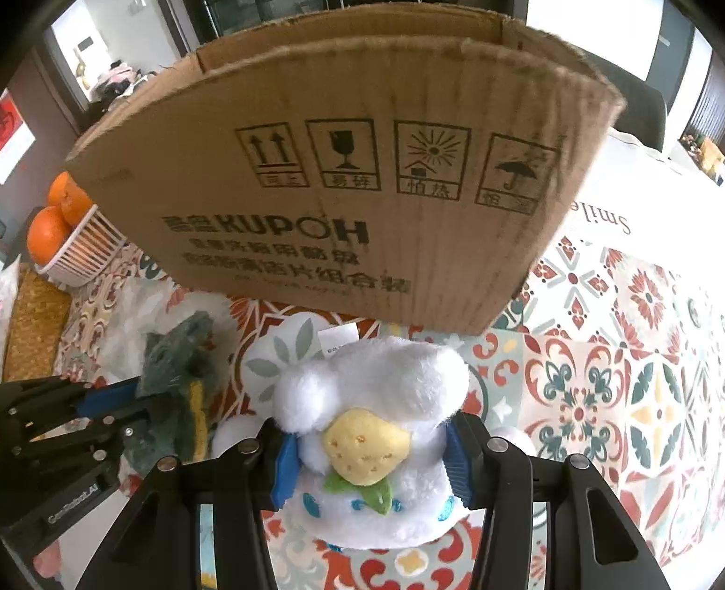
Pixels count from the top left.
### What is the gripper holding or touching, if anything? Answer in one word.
Plush

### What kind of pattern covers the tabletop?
It has a tile-like pattern of floral and geometric designs in red, green, yellow and white.

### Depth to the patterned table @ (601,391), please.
13.4 centimetres

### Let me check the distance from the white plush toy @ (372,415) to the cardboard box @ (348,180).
6.7 centimetres

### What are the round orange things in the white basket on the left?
They look like oranges or similar citrus fruit.

